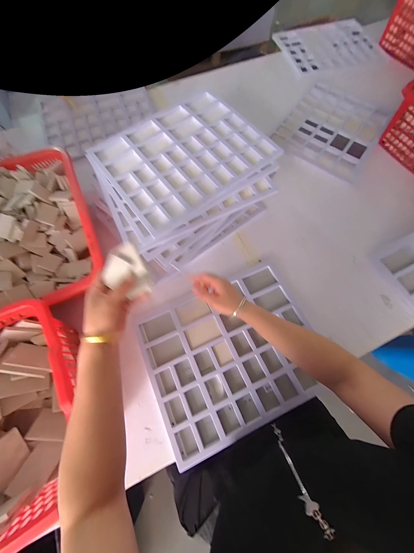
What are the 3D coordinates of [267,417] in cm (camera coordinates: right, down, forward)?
(13.7, 32.1, 43.8)

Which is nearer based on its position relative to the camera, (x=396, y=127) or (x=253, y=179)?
(x=253, y=179)

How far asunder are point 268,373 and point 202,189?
1.589 ft

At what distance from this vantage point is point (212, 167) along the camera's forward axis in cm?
50.9

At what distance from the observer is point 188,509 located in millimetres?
435

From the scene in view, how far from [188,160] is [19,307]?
0.504 m

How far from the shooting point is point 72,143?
2.298 ft

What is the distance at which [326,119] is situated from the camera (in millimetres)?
740

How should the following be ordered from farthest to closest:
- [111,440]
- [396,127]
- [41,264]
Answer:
[396,127], [41,264], [111,440]

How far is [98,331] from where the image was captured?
27.9cm

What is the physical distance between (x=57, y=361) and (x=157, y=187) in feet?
1.398

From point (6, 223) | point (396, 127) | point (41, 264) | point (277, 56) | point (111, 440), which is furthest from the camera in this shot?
point (277, 56)

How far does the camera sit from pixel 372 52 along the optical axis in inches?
33.30

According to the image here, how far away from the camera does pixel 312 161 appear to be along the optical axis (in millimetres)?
674

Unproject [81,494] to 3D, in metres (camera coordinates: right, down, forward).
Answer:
(-0.152, 0.264, 0.234)

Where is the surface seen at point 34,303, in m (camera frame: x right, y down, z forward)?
(-0.335, 0.053, 0.374)

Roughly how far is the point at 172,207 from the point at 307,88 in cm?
85.5

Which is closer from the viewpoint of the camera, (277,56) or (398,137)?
(398,137)

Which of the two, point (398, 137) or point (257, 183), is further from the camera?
point (398, 137)

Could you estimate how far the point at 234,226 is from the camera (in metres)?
0.617

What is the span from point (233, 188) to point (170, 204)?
16.8 centimetres

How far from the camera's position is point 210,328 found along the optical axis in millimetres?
514

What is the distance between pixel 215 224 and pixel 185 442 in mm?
537
